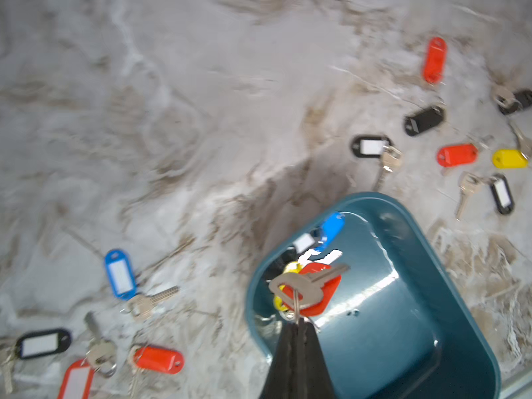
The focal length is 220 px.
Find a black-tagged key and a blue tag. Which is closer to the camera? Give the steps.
Black-tagged key: pixel (430, 117), depth ≈ 25.6 cm
Blue tag: pixel (117, 262), depth ≈ 22.6 cm
Compare the depths: 22.6 < 25.6
Closer: blue tag
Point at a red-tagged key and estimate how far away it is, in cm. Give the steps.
Location: (437, 50)
Endpoints: (431, 83), (439, 37)
Span in pixels = sqrt((439 - 431)^2 + (83 - 37)^2) = 47 px
Physical span ≈ 5.1 cm
Distance = focal length * physical span / span in pixels = 220 * 5.1 / 47 = 23.9 cm
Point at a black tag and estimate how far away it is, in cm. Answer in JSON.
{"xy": [368, 146], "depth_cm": 25.0}
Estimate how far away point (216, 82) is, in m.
0.232
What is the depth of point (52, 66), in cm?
21.5
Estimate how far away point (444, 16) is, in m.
0.257
